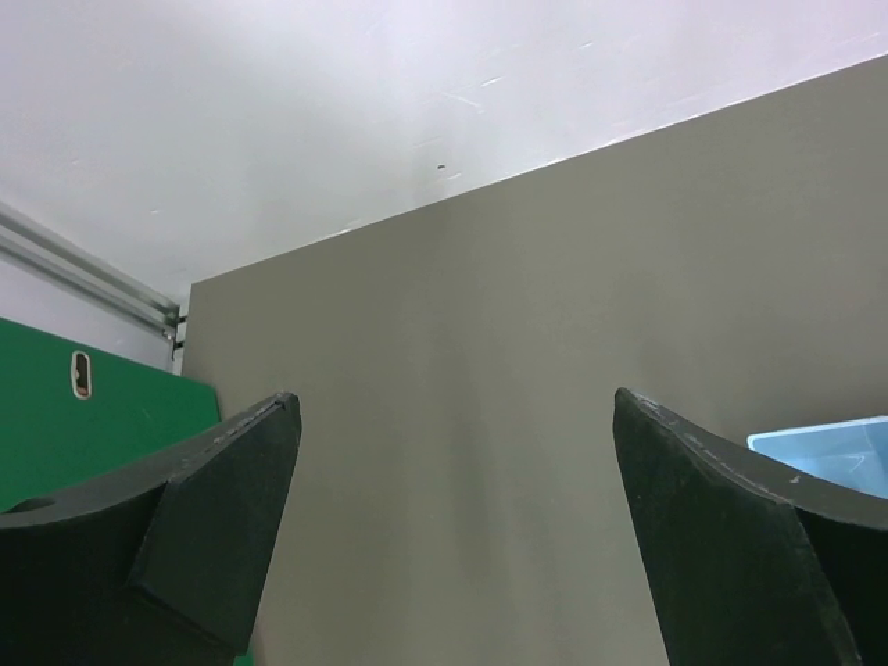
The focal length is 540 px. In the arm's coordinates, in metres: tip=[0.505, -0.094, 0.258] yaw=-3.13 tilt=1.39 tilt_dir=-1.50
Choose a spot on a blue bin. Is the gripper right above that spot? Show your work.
Blue bin: at (847, 454)
Spot straight below the gripper: (575, 532)
Offset right in the image ~ 0.157 m
Offset up in the image ~ 0.033 m
Image right, in the arm's axes = (cos(yaw), sin(yaw)) = (cos(-3.13), sin(-3.13)) = (-1.000, -0.012)
Image up, in the arm's axes = (-sin(yaw), cos(yaw)) = (0.012, -1.000)
Move = offset right * image right + offset up * image up = 0.157 * (-1.000, -0.012) + 0.033 * (0.012, -1.000) = (-0.157, -0.035) m
Target = tip + move = (0.505, -0.094) + (-0.157, -0.035) = (0.348, -0.129) m
Length of the move = sqrt((-0.157)**2 + (-0.035)**2) = 0.161 m
Lined up (within 0.02 m)? 0.161 >= 0.02, so no
